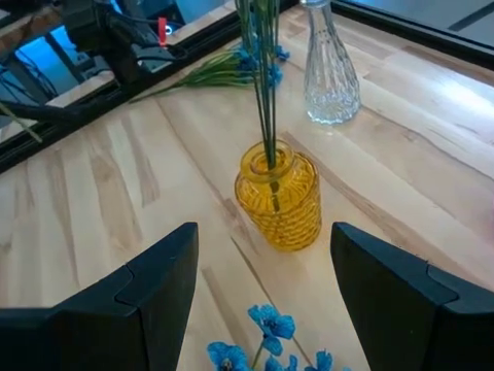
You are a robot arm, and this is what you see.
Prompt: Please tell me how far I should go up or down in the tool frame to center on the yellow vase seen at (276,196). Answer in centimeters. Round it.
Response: Down by 5cm

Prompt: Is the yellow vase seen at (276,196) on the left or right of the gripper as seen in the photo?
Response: Right

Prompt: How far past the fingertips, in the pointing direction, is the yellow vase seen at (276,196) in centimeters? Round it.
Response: About 15cm

